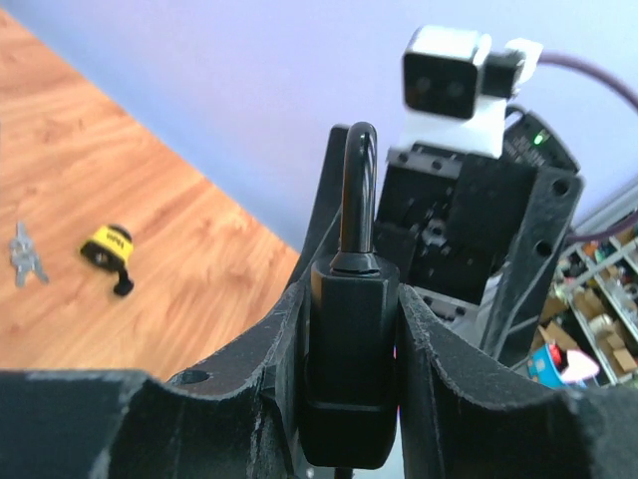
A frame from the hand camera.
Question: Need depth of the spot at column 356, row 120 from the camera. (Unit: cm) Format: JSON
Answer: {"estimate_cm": 73.7}

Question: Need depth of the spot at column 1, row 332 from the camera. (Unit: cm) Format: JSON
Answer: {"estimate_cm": 40.3}

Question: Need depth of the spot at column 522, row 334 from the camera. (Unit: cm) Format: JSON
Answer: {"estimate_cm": 19.4}

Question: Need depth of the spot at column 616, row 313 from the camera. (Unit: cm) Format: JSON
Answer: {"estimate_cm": 388.7}

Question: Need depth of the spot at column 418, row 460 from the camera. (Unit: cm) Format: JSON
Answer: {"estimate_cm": 9.2}

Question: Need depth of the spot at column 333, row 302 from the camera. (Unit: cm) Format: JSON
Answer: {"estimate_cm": 11.3}

